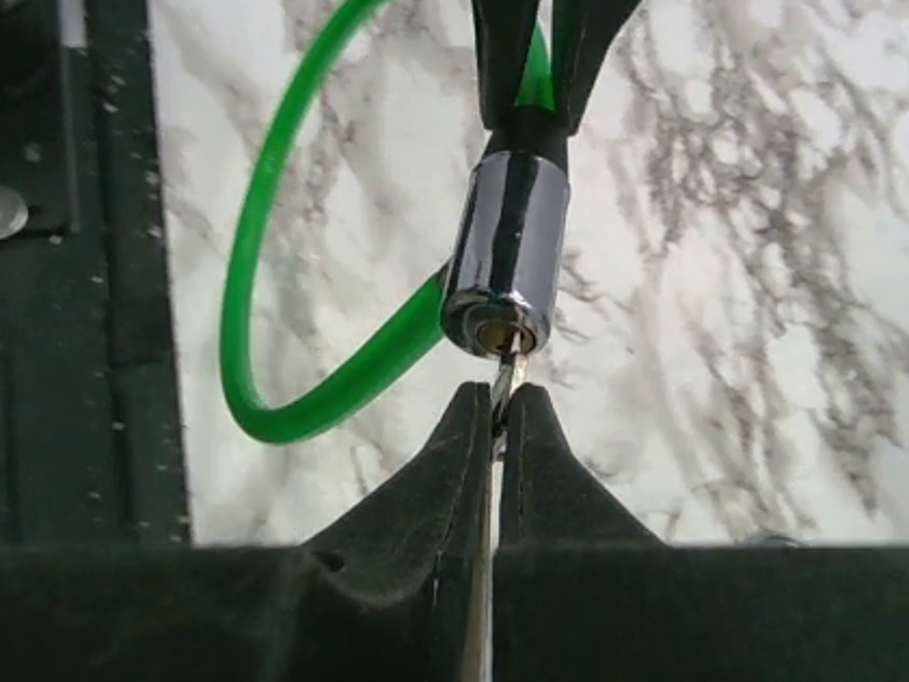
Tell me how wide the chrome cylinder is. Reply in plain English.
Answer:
I'd estimate 0.8in.
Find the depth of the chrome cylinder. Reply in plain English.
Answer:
6.1in.
